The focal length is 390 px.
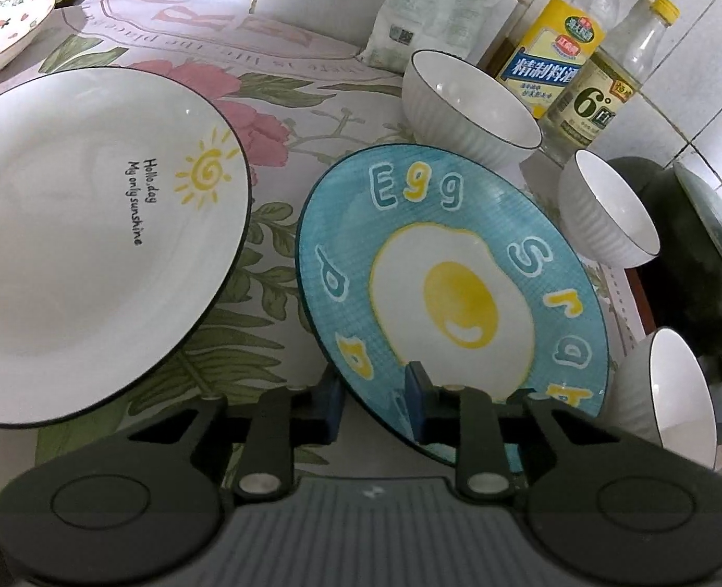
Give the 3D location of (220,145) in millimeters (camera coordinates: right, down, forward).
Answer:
(-70, -73, 174)

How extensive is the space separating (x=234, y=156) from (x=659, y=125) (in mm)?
548

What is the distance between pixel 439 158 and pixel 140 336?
199mm

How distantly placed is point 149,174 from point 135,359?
105 mm

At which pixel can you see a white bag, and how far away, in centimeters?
(420, 5), 28.0 centimeters

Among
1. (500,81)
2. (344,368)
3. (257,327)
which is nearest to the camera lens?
(344,368)

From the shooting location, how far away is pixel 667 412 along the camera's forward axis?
0.728ft

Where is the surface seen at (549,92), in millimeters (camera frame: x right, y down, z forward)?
(192, -205, 326)

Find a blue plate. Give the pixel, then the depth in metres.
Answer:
(451, 250), 0.237 metres

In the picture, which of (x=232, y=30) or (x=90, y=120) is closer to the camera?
(x=90, y=120)

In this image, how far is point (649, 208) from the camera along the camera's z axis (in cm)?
35.6

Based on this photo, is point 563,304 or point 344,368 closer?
point 344,368

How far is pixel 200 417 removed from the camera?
0.083 m

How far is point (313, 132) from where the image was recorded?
250 mm

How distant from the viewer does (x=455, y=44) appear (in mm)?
313

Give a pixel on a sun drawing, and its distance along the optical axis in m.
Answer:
[208,173], 0.171 m

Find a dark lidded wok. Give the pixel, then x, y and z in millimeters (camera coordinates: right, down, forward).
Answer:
(701, 250), at (350, -41, 284)

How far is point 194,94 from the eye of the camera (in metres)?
0.178

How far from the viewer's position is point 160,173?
0.571 feet

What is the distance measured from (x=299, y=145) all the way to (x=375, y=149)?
5.8cm

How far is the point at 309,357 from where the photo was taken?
17.3 cm
